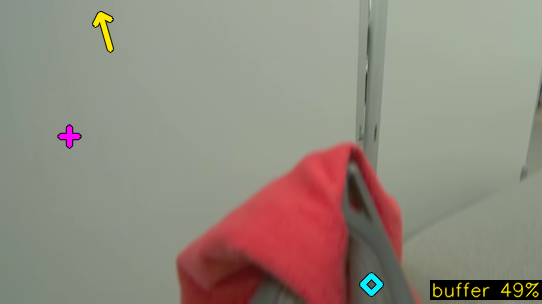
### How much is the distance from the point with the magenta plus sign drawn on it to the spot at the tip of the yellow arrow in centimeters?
17.2

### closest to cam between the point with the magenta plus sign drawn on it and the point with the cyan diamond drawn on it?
point with the cyan diamond drawn on it

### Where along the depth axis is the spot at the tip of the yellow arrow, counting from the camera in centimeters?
48.2

